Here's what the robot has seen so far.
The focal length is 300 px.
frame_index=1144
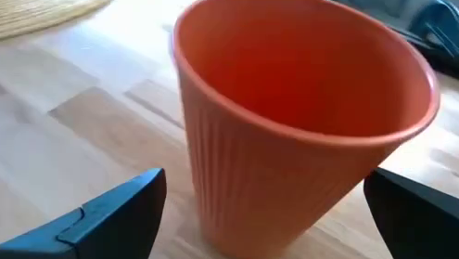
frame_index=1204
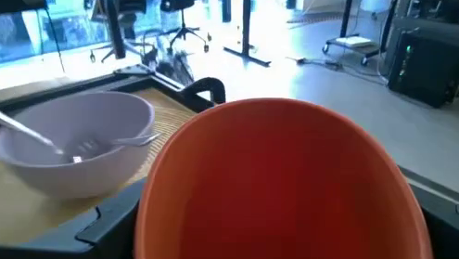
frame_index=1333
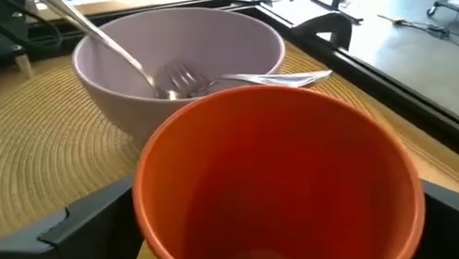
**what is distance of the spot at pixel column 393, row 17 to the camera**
Estimated at 270.5 cm.

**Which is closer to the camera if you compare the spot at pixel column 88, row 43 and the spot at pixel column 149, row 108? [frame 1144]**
The spot at pixel column 149, row 108 is nearer.

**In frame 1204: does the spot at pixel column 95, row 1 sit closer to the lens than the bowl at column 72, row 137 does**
no

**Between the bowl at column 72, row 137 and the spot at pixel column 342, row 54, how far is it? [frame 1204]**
Somewhere around 334.5 cm.

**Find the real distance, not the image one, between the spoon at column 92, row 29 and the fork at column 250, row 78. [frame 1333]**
It comes to 13.2 cm.

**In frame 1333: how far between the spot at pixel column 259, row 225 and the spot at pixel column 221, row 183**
Estimated: 3.5 cm.

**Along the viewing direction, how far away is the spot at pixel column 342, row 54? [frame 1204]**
About 327.0 cm.

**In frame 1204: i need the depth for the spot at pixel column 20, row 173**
Maybe 26.7 cm.

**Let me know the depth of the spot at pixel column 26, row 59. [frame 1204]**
Depth: 305.3 cm.

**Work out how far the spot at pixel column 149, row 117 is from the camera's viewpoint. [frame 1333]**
Around 17.9 cm.

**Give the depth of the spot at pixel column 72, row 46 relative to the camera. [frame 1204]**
The depth is 304.2 cm.

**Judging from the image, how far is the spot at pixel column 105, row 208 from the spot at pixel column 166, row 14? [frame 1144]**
approx 27.2 cm

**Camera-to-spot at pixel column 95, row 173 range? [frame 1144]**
It's about 17.2 cm away.

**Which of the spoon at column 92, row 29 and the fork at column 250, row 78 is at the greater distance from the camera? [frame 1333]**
I'd go with the spoon.

